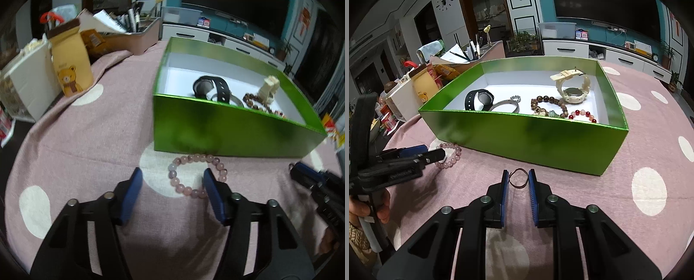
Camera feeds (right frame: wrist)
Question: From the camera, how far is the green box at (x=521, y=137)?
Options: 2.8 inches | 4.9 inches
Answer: 4.9 inches

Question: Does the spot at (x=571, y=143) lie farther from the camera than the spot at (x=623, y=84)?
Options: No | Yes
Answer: No

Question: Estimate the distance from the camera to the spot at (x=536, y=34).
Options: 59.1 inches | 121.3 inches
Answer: 59.1 inches

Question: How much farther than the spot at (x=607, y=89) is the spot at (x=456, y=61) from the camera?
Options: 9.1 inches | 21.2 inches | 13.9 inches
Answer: 9.1 inches

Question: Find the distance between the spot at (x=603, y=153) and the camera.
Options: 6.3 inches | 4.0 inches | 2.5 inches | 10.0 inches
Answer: 4.0 inches

